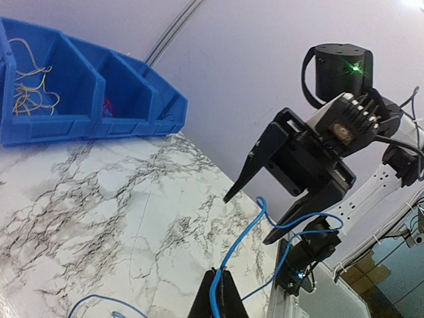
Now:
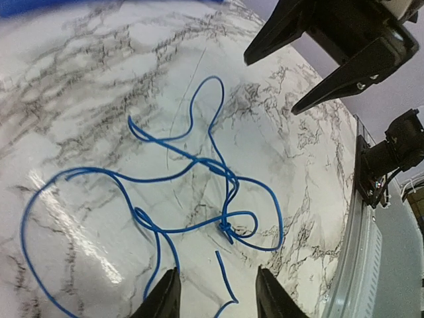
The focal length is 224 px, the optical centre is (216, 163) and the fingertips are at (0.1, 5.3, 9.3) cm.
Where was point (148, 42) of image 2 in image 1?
[110, 188]
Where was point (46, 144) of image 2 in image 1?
[55, 264]
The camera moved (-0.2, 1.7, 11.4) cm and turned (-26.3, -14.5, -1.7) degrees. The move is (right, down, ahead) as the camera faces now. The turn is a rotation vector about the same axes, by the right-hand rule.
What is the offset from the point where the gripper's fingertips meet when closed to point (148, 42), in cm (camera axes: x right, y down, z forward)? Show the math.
In image 1: (110, 188)
Lens distortion: too large to triangulate
Depth ≈ 21.1 cm
Right of the camera ≈ -7.4 cm
Down from the camera ≈ -13.2 cm
From the fingertips = (right, down, depth) - fingertips = (-7.4, -13.2, 21.1) - (0.1, 5.3, 9.3) = (-7.5, -18.5, 11.8) cm
Between the fingers? no
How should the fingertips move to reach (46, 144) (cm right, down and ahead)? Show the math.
In image 1: (55, 264)
Lens distortion: too large to triangulate
Depth ≈ 11.7 cm
Right of the camera ≈ -11.1 cm
Down from the camera ≈ -1.3 cm
From the fingertips = (right, down, depth) - fingertips = (-11.1, -1.3, 11.7) - (0.1, 5.3, 9.3) = (-11.2, -6.6, 2.4) cm
Between the fingers? no
